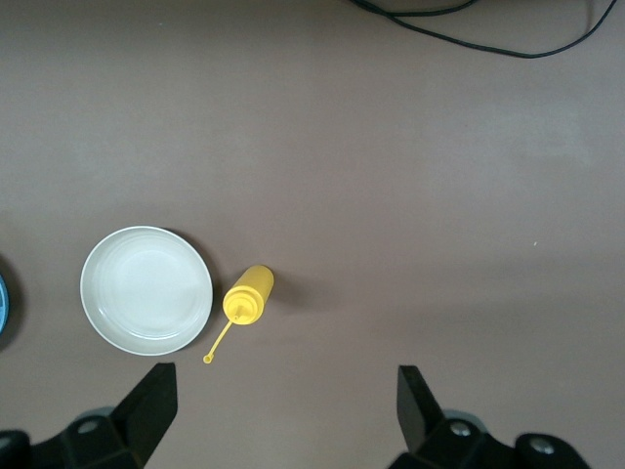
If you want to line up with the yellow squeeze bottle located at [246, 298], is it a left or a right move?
left
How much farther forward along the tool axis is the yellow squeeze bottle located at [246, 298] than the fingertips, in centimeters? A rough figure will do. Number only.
27
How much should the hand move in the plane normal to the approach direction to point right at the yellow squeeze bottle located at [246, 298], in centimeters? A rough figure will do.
7 left, 4 down
